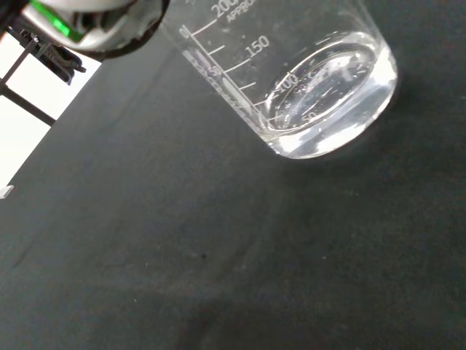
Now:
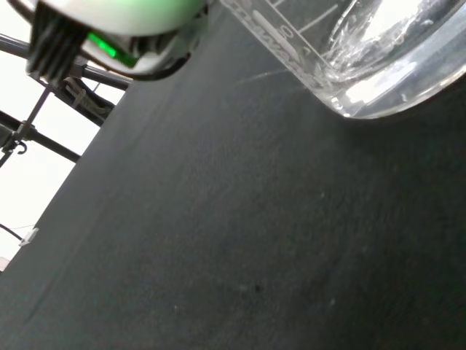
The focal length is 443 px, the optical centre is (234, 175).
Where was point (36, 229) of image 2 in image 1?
[11, 186]
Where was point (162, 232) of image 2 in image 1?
[137, 208]
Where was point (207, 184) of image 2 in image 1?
[175, 176]
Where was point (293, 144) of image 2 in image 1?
[239, 159]
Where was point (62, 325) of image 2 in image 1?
[50, 271]
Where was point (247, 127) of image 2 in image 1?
[209, 137]
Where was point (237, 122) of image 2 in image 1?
[202, 130]
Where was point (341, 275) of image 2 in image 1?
[252, 252]
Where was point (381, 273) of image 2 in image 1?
[272, 253]
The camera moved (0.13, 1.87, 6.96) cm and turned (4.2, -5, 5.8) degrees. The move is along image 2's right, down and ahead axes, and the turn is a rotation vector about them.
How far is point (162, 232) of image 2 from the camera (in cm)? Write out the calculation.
In image 1: (137, 208)
Lens distortion: small
With the camera's turn undone = (137, 208) rotated by (-4.2, 5, -5.8) degrees = (182, 248)
Shift in x = 182 - 162 = 20 px
Pixels from centre = 182 - 234 = -52 px
Depth = (focal length * move right - pixels from centre * move ahead) / shift = (443 * 0.13 - (-52) * 6.96) / 20 = (57.59 - (-361.92)) / 20 = 419.51 / 20 = 21.0 cm
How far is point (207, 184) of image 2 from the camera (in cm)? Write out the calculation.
In image 1: (175, 176)
Lens distortion: small
With the camera's turn undone = (175, 176) rotated by (-4.2, 5, -5.8) degrees = (216, 212)
Shift in y = 212 - 184 = 28 px
Pixels from centre = 212 - 175 = 37 px
Depth = (focal length * move down - pixels from centre * move ahead) / shift = (443 * 1.87 - 37 * 6.96) / 28 = (828.41 - 257.52) / 28 = 570.89 / 28 = 20.4 cm
